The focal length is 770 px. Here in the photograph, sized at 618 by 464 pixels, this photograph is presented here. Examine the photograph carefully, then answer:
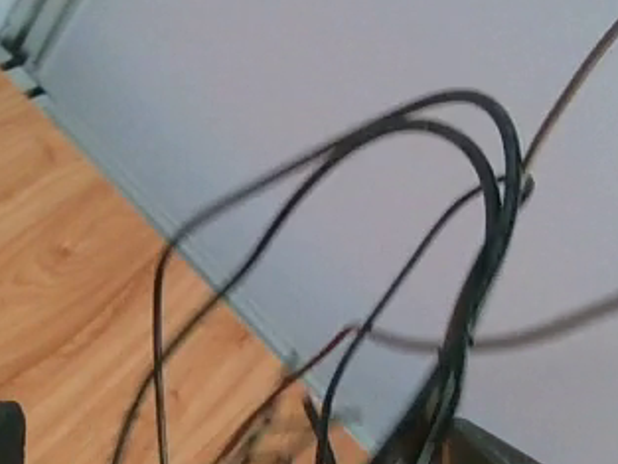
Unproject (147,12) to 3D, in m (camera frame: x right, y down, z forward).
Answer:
(-0.125, -0.167, 0.606)

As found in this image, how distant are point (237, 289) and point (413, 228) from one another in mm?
153

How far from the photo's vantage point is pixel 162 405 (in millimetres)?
489

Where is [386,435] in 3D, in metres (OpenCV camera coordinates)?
(0.063, 0.166, 0.625)

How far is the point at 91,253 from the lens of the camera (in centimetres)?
53.0

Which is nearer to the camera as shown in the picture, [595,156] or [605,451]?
[595,156]

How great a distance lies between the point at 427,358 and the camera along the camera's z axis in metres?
0.625

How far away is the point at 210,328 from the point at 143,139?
7.36 inches

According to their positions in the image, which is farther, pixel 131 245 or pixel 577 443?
pixel 577 443

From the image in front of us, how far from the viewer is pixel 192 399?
50.9 centimetres

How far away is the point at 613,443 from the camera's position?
0.603 m

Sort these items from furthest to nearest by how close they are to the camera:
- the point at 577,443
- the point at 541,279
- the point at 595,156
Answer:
the point at 577,443 > the point at 541,279 > the point at 595,156

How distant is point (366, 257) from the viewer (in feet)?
2.025

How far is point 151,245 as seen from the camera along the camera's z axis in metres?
0.573

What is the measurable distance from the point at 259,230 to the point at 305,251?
0.042 m

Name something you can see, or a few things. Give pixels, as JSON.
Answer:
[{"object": "wires", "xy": [455, 344]}]

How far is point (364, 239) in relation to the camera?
612mm

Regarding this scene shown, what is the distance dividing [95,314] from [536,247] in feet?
1.020
